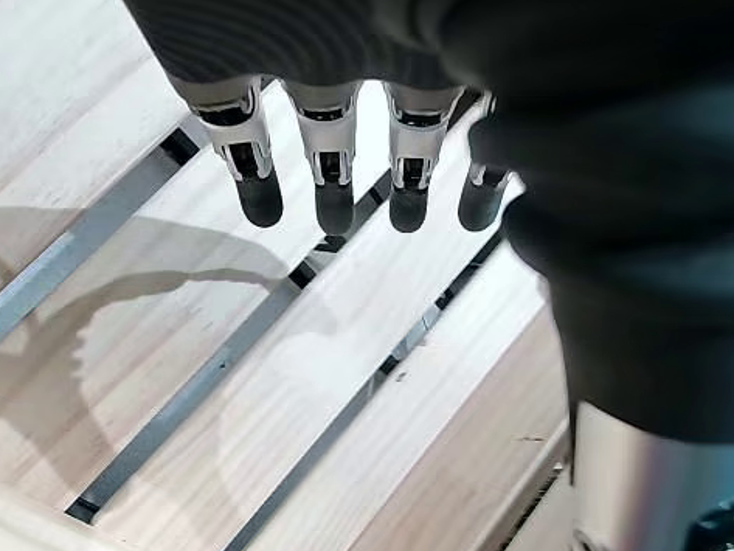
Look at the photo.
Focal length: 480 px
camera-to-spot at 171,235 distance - 19.1 centimetres
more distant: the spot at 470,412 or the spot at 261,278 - The spot at 470,412
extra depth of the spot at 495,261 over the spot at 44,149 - 9.5 centimetres
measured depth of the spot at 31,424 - 17.4 centimetres
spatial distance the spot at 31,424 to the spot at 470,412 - 20.9 centimetres
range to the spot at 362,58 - 8.0 centimetres
